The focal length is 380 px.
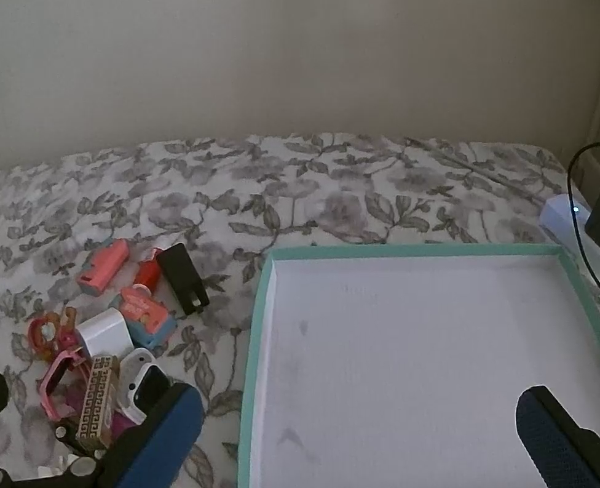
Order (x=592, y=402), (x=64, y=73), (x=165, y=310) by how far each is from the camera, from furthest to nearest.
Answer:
(x=64, y=73)
(x=165, y=310)
(x=592, y=402)

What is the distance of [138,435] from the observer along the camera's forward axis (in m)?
0.077

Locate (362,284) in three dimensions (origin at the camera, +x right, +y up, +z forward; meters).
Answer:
(0.055, -0.036, 0.333)

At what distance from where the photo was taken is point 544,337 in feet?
0.874

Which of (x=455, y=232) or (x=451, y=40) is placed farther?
(x=451, y=40)

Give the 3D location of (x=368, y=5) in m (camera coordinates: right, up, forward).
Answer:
(0.086, 0.354, 0.471)

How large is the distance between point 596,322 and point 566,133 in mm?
438

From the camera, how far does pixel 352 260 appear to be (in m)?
0.339

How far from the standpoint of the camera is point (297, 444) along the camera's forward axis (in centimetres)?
23.2

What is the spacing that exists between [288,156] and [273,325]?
0.286m

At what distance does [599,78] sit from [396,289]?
539 millimetres

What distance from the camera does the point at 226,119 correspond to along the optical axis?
2.016 ft

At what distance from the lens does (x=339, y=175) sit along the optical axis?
473 mm

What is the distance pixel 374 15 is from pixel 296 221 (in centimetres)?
34.0

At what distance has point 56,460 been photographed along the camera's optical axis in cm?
22.7

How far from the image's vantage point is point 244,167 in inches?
20.11

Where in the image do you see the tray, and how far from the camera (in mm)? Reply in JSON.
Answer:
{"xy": [260, 334], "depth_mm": 278}

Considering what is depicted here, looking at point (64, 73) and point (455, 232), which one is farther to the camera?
point (64, 73)
